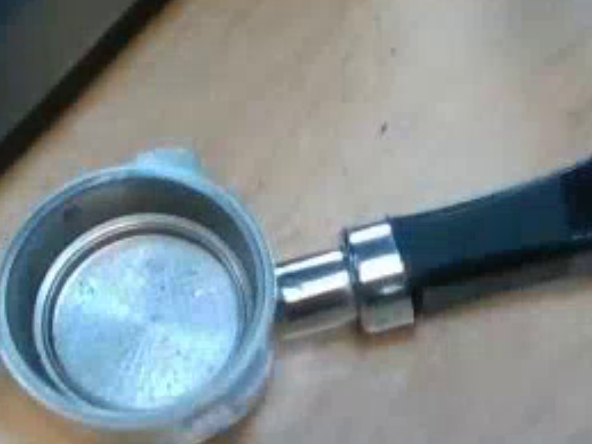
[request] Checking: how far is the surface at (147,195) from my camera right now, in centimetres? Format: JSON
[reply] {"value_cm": 31.8}
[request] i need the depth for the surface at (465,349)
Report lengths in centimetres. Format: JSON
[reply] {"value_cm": 33.5}
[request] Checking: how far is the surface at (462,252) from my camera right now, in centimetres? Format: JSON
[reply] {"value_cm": 32.3}
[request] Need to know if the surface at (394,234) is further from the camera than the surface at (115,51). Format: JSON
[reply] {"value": false}
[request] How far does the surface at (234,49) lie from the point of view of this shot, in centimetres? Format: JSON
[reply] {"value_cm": 38.7}
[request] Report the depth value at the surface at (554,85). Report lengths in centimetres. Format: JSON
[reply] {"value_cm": 37.9}
